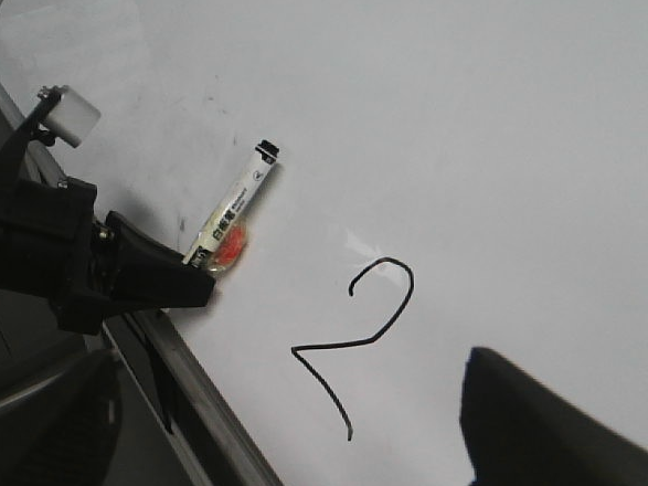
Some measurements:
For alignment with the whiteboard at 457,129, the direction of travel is right.
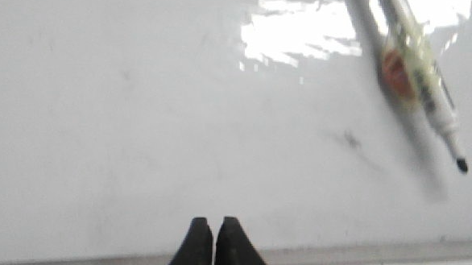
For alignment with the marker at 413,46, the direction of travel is right.
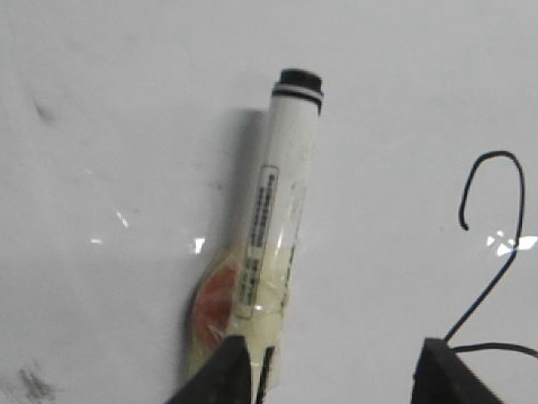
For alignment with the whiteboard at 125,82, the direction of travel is left.
